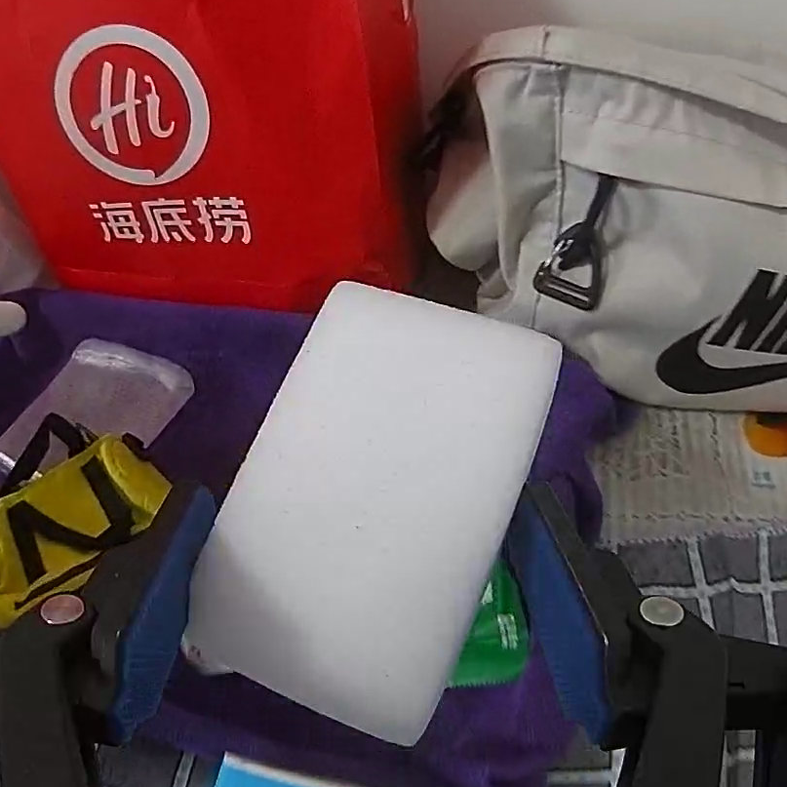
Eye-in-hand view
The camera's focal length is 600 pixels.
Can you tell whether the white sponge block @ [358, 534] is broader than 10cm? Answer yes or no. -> no
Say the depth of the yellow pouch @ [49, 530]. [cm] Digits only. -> 24.2
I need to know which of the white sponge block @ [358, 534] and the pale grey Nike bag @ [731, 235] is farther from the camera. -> pale grey Nike bag
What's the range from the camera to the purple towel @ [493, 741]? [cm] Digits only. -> 16.5
